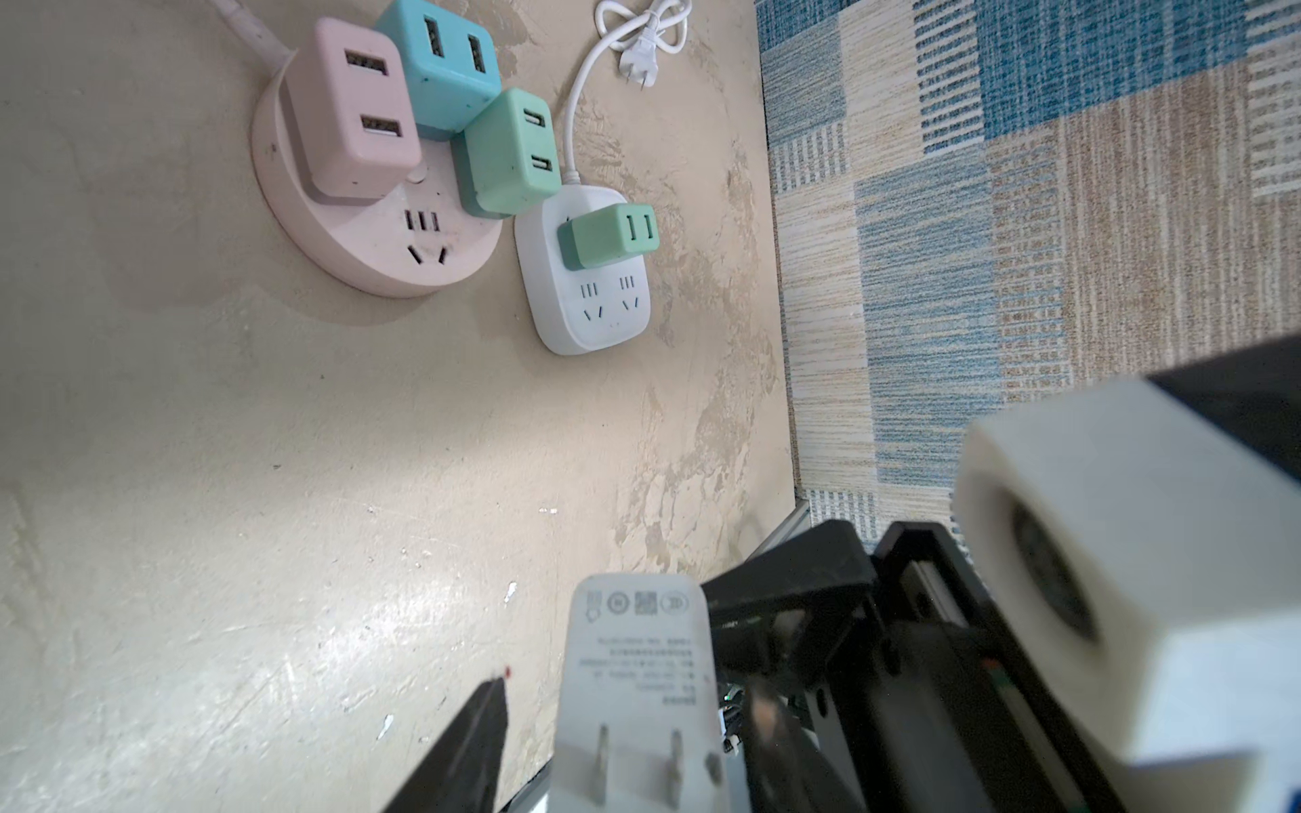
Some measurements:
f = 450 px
- What is the depth value of the white adapter near (639, 740)? (Unit: cm) Roughly is fine.
- 8 cm
- The green plug near (616, 232): how long? (Unit: cm) Roughly is fine.
- 6 cm
- Find the depth of the green plug near (616, 232). (Unit: cm) Roughly is fine.
- 25 cm
